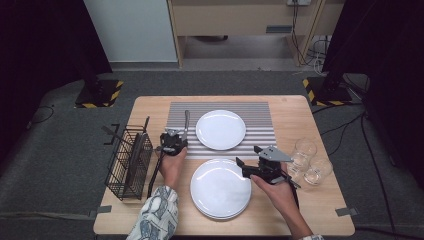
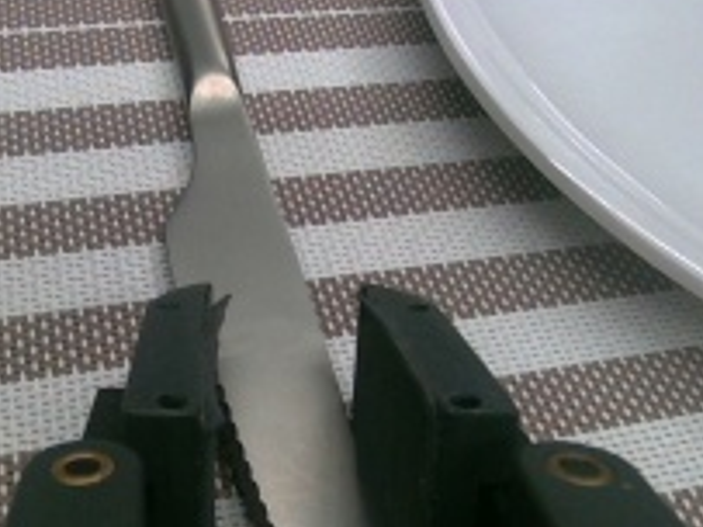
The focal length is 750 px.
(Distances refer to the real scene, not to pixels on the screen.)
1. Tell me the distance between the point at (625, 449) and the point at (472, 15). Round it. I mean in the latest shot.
0.08 m
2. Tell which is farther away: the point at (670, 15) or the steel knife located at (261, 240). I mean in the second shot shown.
the point at (670, 15)
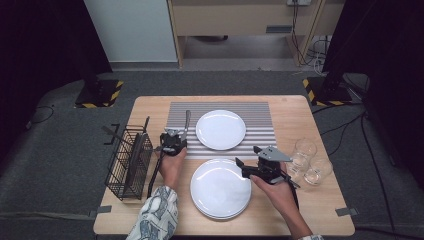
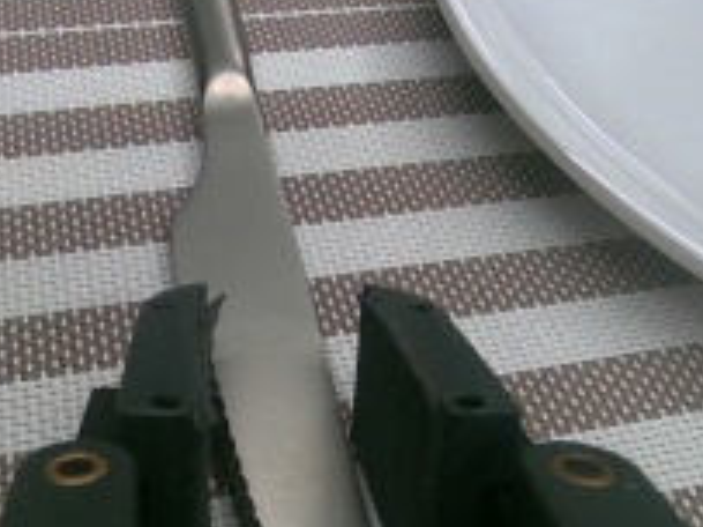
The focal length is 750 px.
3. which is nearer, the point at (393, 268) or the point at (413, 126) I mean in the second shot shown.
the point at (393, 268)
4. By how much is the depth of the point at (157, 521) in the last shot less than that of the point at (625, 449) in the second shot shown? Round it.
0.05 m
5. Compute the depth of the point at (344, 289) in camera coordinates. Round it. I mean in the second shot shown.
0.13 m
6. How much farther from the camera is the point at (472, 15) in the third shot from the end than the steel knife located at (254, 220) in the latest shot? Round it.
0.02 m
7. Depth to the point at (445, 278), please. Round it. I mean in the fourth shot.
0.13 m
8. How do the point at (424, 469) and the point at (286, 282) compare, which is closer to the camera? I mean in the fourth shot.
the point at (424, 469)
